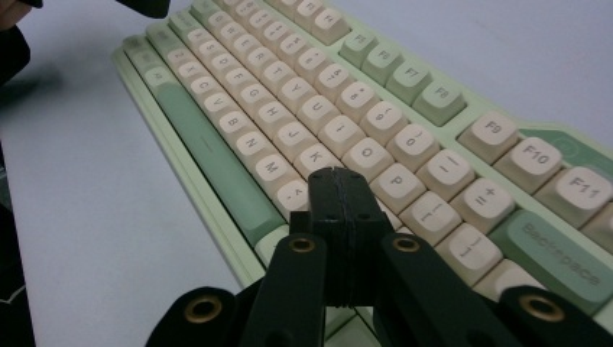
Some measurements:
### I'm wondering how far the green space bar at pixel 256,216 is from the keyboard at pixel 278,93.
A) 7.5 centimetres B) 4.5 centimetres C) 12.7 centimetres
A) 7.5 centimetres

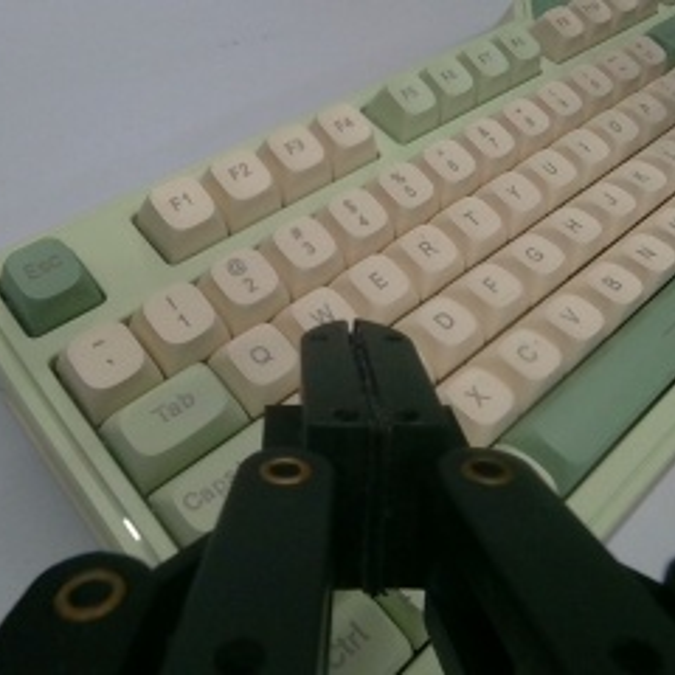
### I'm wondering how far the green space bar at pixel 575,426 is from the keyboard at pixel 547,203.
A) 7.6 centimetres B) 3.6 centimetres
A) 7.6 centimetres

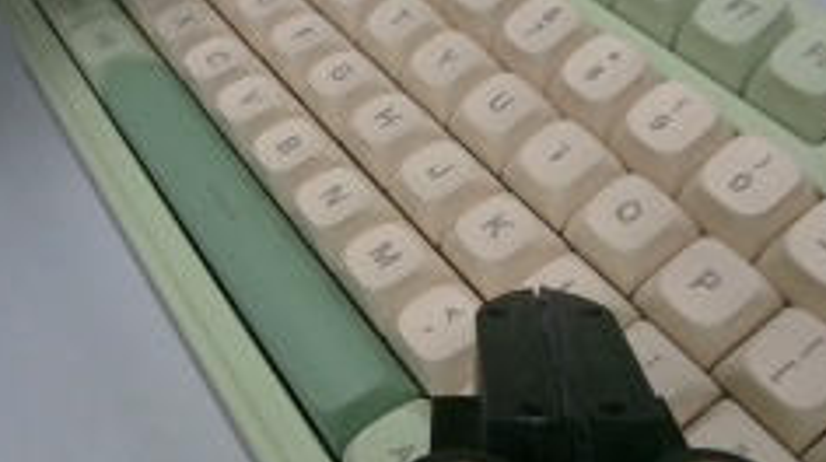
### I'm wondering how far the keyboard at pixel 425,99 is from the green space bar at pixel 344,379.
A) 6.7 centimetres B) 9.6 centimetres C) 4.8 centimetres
A) 6.7 centimetres

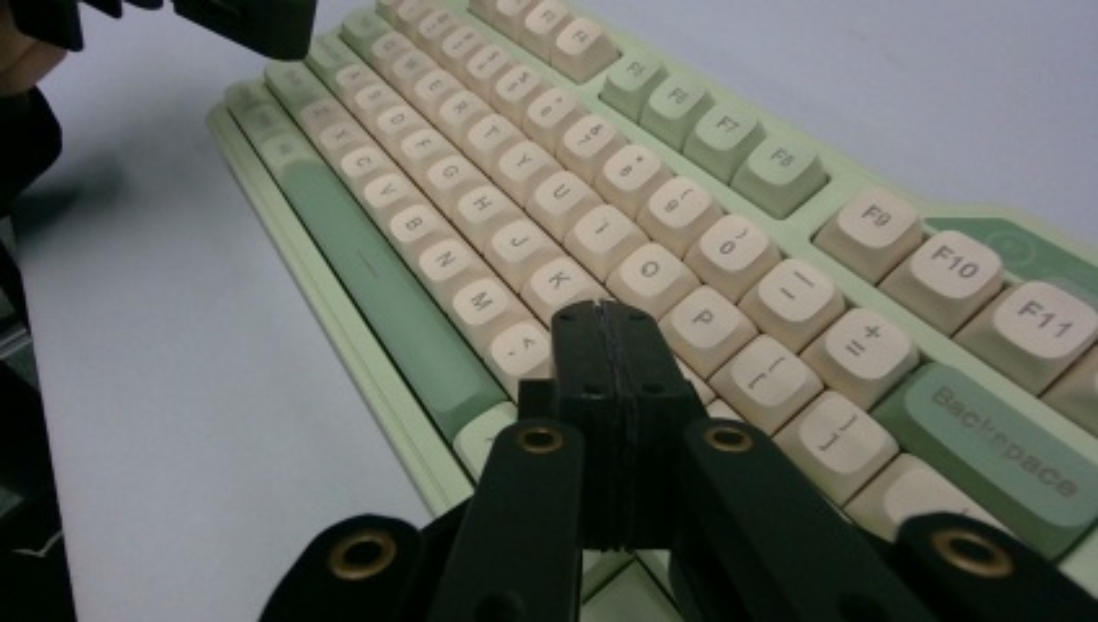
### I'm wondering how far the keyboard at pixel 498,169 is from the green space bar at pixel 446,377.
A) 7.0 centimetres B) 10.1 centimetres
A) 7.0 centimetres

